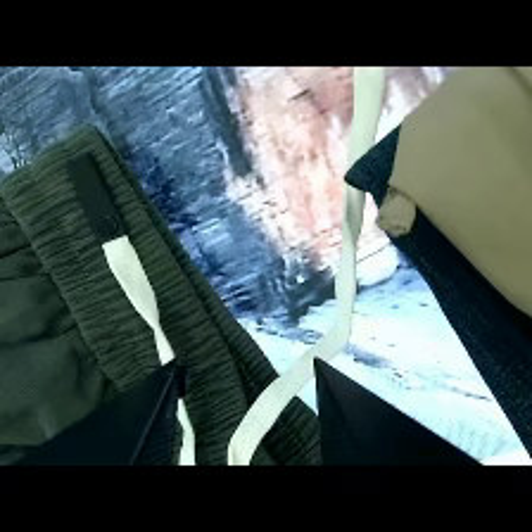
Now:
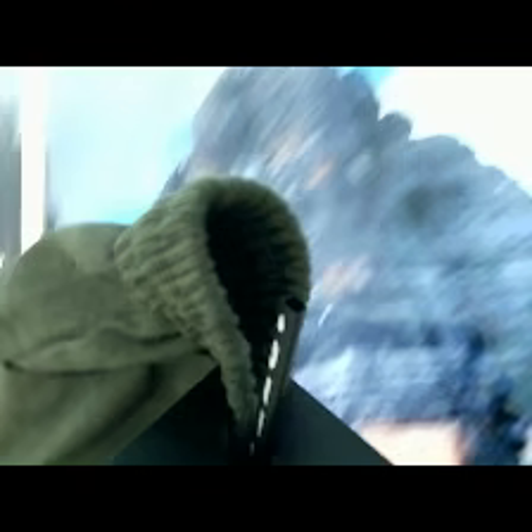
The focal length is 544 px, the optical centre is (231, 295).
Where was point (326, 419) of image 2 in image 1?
on the gripper
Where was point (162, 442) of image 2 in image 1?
on the gripper
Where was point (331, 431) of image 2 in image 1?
on the gripper
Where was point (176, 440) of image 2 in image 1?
on the gripper
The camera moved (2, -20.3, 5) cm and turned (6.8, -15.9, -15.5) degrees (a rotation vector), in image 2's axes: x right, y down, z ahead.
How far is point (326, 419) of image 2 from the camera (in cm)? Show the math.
Same point in image 1: it moves with the camera, so can't triangulate
Estimated depth ≈ 15.3 cm
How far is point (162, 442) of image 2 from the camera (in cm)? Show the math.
Same point in image 1: it moves with the camera, so can't triangulate
Estimated depth ≈ 13.5 cm
